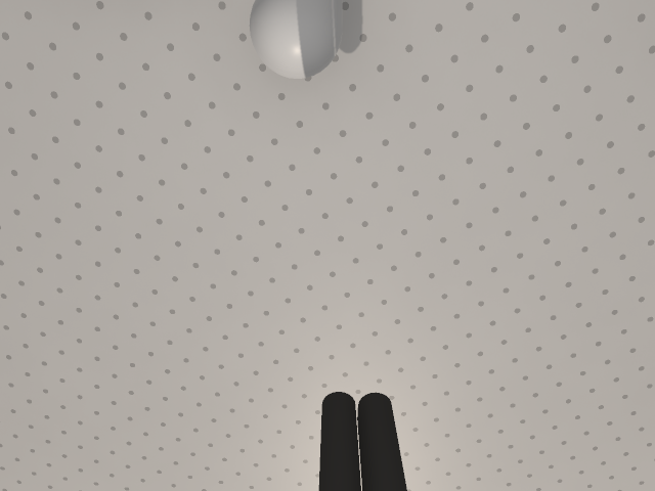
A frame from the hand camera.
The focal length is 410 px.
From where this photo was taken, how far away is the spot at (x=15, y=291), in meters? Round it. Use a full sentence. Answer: The spot at (x=15, y=291) has a depth from the camera of 0.23 meters.
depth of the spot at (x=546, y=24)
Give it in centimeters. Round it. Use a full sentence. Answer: Along the camera's viewing axis, the spot at (x=546, y=24) is 18 centimeters out.
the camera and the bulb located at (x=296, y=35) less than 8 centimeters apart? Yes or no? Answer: no
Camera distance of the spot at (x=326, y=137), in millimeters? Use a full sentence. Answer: The distance between the lens and the spot at (x=326, y=137) is 201 millimeters.
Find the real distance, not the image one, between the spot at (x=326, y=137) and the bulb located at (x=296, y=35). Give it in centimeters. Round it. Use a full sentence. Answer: The direct distance between the spot at (x=326, y=137) and the bulb located at (x=296, y=35) works out to 6 centimeters.
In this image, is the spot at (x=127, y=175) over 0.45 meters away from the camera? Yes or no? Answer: no
